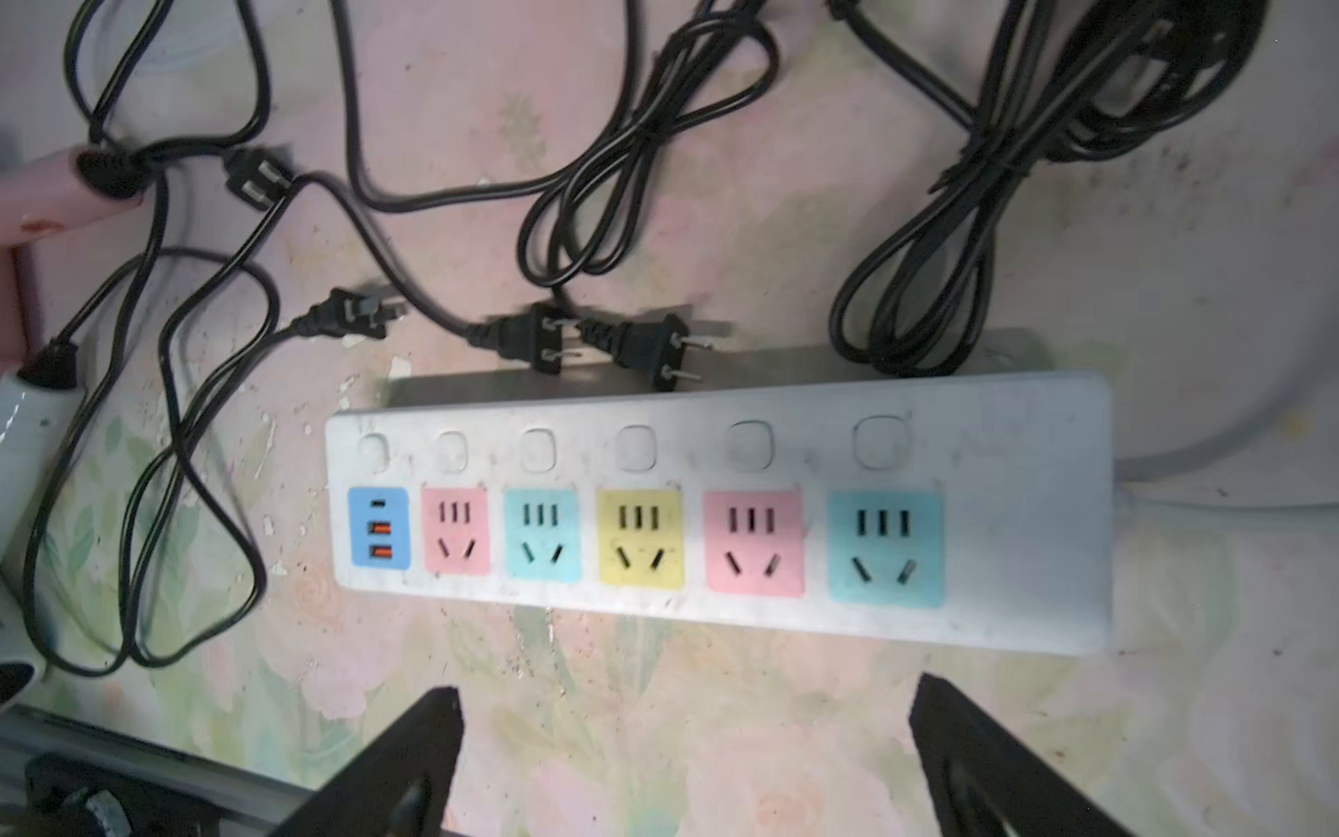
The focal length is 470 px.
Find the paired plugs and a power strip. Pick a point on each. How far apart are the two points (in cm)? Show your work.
Paired plugs: pixel (540, 341), depth ≈ 20.1 cm
Power strip: pixel (1015, 507), depth ≈ 13.6 cm
Difference across the image ≈ 16.6 cm
Depth difference = 20.1 − 13.6 = 6.5 cm
Distance = √(difference across the image² + depth difference²) = √(16.6² + 6.5²) = 17.8 cm
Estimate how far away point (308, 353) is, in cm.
26.2
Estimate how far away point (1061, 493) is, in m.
0.13
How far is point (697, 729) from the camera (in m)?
0.20
